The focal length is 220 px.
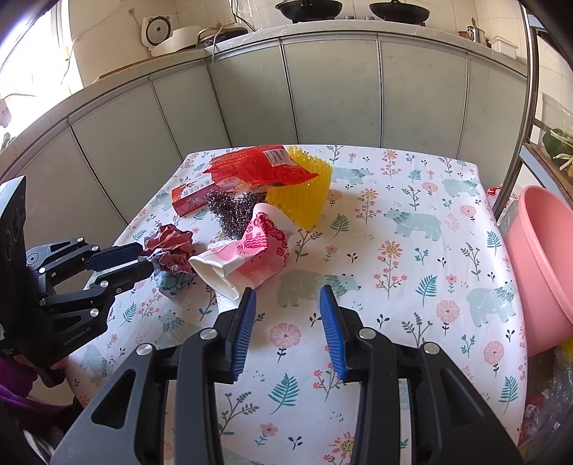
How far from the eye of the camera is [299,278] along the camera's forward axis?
187mm

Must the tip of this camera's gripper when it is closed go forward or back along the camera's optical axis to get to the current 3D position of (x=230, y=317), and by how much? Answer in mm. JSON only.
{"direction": "back", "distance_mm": 37}

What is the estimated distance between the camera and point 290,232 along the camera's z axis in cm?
18.0

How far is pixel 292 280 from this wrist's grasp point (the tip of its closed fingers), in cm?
5.8

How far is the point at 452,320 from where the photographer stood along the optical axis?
130 millimetres

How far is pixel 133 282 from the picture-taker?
5.74 inches

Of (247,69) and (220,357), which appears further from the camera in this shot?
(247,69)

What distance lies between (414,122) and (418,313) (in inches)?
36.64

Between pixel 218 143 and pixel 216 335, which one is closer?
pixel 216 335

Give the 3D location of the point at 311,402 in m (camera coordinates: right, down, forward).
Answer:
(0.016, 0.110, 0.115)

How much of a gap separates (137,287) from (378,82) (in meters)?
0.988

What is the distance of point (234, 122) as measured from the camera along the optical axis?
1.004 m

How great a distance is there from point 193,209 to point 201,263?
0.148 metres

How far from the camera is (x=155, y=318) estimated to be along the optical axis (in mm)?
175

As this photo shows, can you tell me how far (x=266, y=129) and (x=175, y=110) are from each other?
18.00 inches

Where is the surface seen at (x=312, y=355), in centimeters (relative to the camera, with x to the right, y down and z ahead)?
(1.8, 8.5, 13.9)

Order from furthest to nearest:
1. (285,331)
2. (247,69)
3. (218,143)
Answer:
(218,143)
(247,69)
(285,331)

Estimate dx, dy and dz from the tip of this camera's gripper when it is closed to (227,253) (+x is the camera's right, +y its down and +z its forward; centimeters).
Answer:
(-4.5, -2.4, 2.9)

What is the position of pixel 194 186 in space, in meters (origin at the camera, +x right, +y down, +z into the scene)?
(-0.126, -0.068, 0.276)

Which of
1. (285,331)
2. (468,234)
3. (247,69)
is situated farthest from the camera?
(247,69)

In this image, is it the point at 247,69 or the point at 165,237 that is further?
the point at 247,69

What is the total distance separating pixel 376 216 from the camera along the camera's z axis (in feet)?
0.720

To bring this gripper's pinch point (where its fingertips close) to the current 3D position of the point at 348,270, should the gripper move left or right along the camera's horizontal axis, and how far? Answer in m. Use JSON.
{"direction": "right", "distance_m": 0.052}

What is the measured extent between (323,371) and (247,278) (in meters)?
0.089

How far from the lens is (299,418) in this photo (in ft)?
0.353

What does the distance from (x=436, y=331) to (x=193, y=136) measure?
101.4cm

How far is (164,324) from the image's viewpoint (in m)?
0.169
